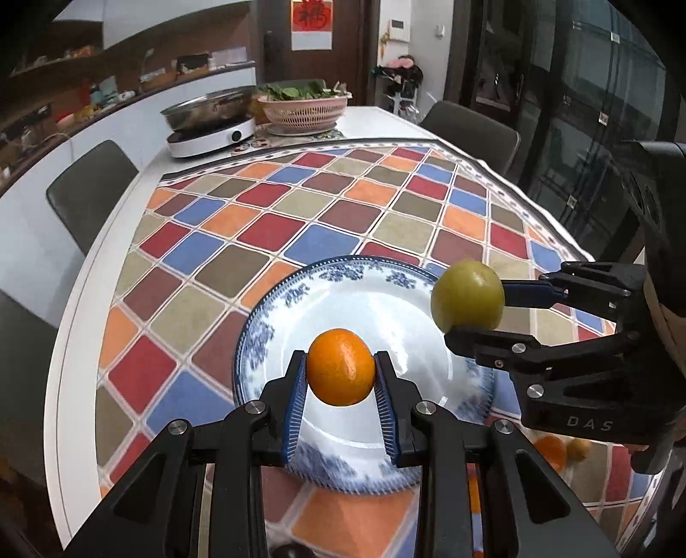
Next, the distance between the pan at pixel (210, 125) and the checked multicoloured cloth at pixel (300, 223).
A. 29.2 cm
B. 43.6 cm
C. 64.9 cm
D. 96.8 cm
B. 43.6 cm
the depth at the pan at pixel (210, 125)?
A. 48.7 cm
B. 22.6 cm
A. 48.7 cm
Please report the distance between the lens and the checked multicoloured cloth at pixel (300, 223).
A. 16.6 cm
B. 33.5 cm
B. 33.5 cm
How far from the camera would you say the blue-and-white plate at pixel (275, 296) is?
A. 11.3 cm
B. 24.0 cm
B. 24.0 cm
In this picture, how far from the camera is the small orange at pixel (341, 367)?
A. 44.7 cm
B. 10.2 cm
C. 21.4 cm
B. 10.2 cm
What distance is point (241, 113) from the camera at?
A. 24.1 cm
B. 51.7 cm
B. 51.7 cm
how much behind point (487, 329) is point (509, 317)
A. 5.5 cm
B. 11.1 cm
B. 11.1 cm
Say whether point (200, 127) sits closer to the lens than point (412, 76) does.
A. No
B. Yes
B. Yes
